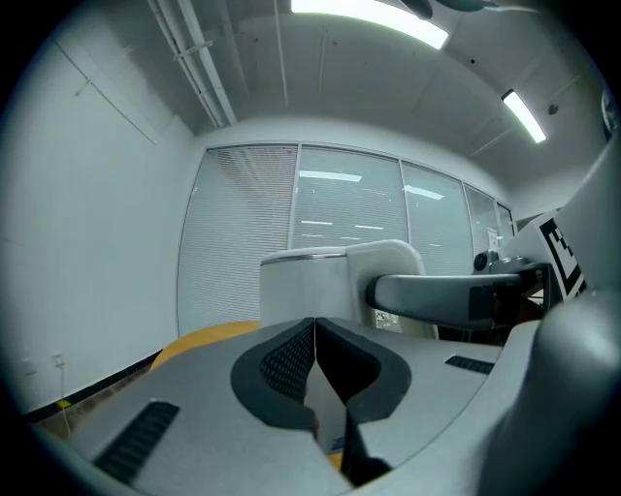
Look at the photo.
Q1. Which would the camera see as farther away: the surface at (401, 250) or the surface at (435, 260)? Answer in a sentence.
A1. That's the surface at (435, 260).

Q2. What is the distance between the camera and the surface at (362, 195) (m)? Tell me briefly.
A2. Roughly 1.31 m.

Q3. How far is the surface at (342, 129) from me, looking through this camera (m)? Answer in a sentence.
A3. It's 1.43 m away.

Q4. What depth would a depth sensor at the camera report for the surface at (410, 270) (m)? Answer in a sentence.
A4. The depth is 0.10 m.

